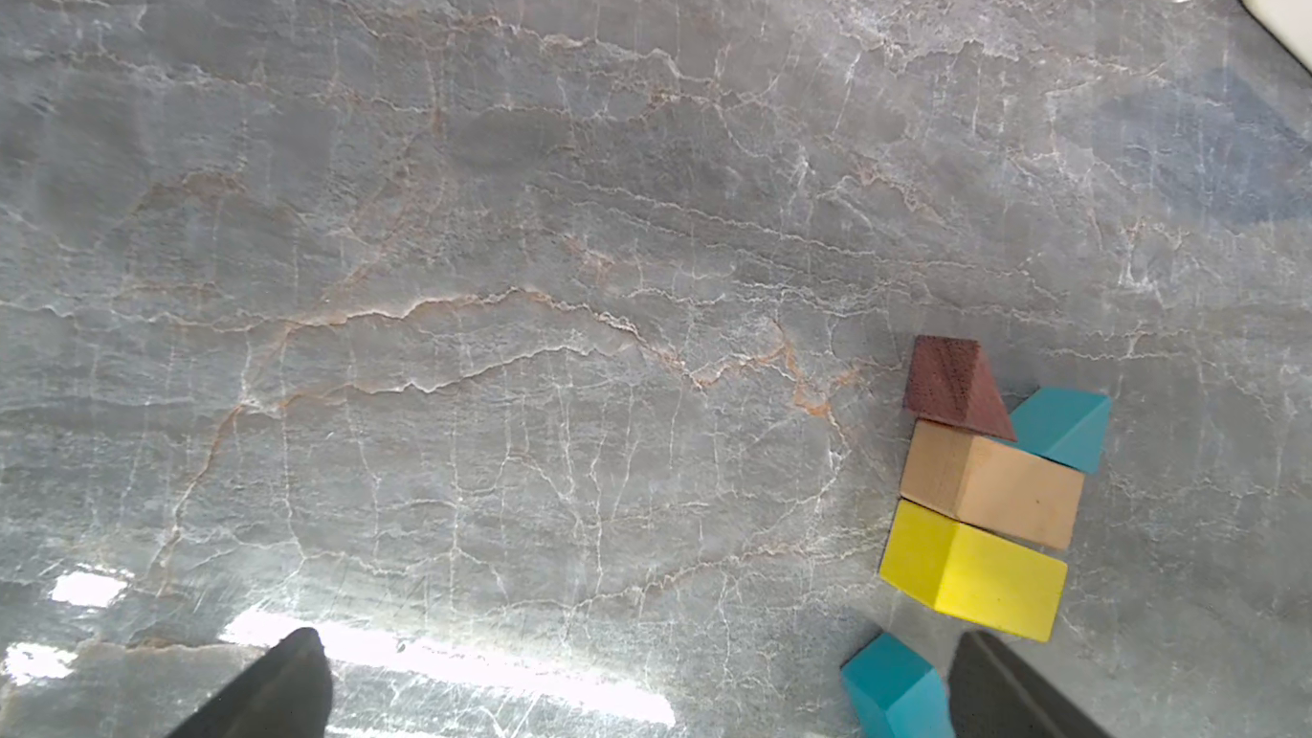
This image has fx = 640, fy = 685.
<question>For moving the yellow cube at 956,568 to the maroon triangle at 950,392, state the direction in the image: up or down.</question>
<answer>up</answer>
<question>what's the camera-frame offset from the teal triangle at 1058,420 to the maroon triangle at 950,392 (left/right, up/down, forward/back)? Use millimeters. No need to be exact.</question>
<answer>left: 52 millimeters, up: 13 millimeters, back: 20 millimeters</answer>
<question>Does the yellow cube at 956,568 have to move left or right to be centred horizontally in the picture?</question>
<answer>left</answer>
